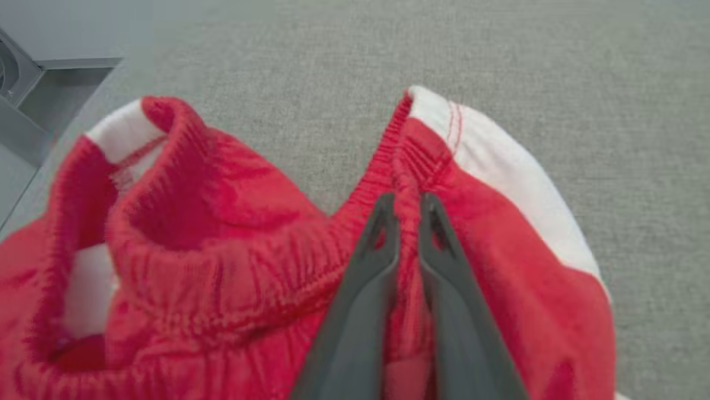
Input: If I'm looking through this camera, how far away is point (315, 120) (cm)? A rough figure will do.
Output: 18
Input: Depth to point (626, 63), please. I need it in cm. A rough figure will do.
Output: 17
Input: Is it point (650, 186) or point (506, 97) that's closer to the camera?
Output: point (650, 186)
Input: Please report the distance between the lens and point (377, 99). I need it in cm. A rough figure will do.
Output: 18
